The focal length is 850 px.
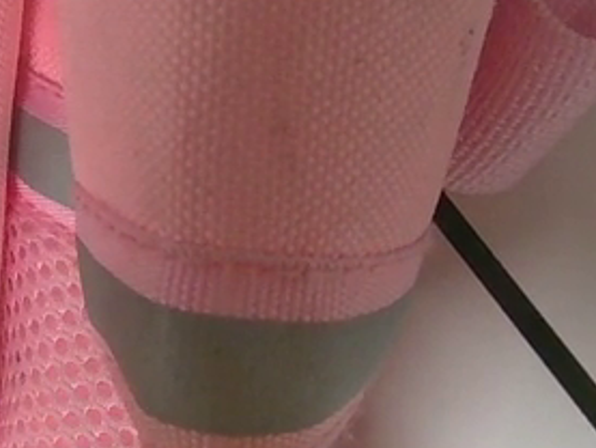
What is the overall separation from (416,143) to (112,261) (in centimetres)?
2.5

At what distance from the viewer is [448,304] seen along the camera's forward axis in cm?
12.2

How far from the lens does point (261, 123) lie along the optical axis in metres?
0.060

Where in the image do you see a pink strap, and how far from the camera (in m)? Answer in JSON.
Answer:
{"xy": [270, 33], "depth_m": 0.058}

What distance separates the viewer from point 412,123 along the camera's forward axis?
0.208 ft

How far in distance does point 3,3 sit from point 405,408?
0.080m

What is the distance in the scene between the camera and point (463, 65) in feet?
0.213

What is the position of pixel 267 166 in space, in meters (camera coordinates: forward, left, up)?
(0.061, 0.002, 0.004)

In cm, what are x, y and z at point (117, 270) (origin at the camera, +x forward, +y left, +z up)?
(6.7, 1.5, -0.4)

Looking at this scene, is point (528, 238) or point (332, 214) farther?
point (528, 238)

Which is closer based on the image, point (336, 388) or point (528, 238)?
point (336, 388)

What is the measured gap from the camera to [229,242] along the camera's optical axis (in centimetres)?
6.3

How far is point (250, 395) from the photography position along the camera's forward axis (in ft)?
0.220

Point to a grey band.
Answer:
[237,345]

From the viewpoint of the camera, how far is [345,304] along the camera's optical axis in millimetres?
66

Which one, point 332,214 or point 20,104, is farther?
point 20,104

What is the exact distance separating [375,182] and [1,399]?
0.072 metres

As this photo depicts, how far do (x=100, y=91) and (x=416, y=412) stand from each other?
0.265 feet

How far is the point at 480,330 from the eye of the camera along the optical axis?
0.120 m
